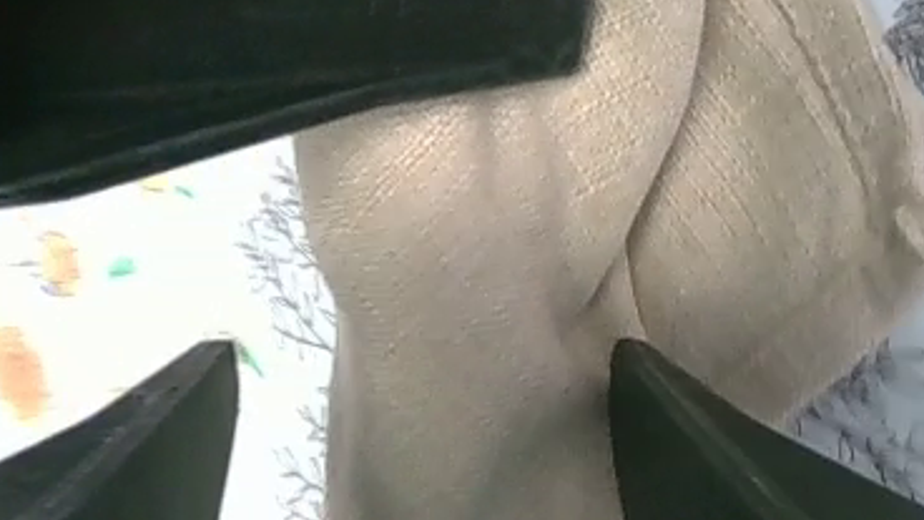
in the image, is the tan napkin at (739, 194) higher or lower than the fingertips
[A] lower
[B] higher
B
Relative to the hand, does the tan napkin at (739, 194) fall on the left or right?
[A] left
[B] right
B
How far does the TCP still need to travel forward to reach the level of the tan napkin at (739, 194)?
1.3 centimeters
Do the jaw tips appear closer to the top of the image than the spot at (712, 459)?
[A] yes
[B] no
A
